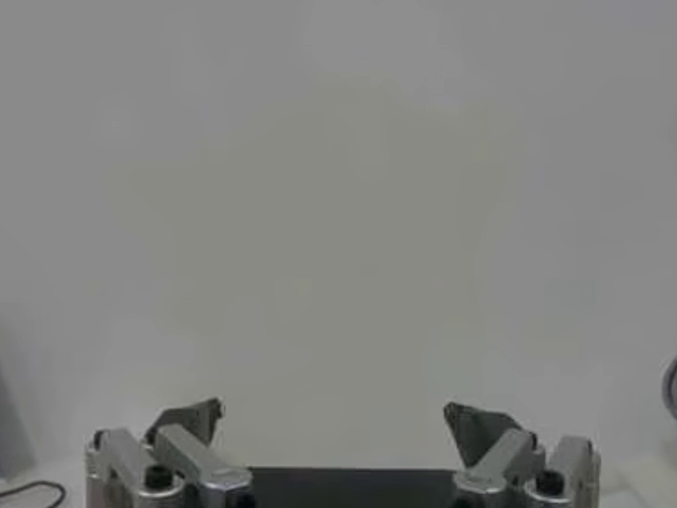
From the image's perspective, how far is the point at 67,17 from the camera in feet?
2.387

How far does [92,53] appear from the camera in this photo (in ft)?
2.374

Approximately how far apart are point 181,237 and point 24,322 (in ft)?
0.833

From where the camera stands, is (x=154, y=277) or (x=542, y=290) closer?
(x=542, y=290)

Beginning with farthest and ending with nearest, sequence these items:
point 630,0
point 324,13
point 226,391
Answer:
point 226,391
point 324,13
point 630,0

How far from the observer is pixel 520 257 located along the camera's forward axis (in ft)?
2.139

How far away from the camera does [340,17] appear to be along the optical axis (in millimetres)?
667

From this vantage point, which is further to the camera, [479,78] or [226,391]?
[226,391]

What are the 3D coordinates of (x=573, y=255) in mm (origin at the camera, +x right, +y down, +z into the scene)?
(249, 2, 642)

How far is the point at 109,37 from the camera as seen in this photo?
0.719 metres

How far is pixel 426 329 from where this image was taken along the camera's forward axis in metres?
0.678

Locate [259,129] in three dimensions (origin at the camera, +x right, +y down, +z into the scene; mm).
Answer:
(-93, -145, 693)

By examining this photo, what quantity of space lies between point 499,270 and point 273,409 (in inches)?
12.31

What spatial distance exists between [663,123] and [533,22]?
0.167 m

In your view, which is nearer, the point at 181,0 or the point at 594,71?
the point at 594,71

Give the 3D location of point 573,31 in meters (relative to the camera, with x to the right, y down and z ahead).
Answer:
(0.240, -0.227, 0.622)

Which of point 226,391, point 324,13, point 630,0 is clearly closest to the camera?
point 630,0

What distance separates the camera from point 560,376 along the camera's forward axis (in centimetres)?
65.7

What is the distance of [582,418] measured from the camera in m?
0.657

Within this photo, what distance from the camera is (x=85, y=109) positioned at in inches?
28.74

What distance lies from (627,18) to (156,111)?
1.726 feet

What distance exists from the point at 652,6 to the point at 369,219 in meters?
0.355

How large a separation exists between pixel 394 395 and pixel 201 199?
32.5cm
